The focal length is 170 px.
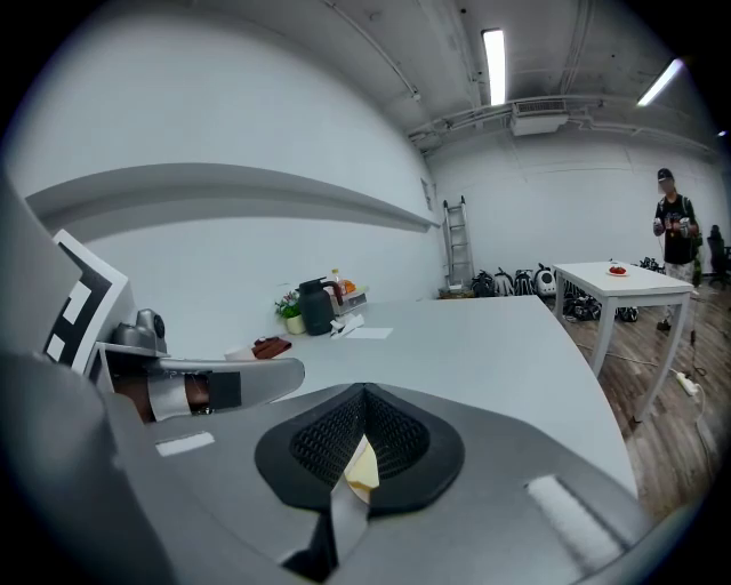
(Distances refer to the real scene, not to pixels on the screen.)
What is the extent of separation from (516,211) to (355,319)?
3443 millimetres

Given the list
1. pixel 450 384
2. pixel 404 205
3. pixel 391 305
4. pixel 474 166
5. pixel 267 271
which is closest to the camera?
pixel 450 384

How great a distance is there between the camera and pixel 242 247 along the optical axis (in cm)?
63.3

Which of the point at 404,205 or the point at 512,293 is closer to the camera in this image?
the point at 404,205

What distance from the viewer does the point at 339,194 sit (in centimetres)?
102.3

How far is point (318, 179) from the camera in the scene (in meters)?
0.79

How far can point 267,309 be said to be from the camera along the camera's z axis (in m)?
0.72

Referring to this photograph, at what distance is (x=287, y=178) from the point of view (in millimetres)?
686

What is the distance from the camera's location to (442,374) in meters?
0.31

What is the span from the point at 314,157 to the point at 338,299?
0.79 meters

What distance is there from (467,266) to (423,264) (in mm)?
1367

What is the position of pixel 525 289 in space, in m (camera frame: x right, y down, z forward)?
(2.519, -0.084, 2.158)

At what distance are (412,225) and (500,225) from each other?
5.918 ft

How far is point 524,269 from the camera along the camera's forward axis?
2402 millimetres

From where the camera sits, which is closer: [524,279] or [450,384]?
[450,384]

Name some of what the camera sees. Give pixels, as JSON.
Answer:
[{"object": "bread", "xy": [362, 472]}]

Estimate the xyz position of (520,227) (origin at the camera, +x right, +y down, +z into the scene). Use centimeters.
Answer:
(266.0, -115.8, 229.4)

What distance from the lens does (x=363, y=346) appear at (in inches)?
19.86
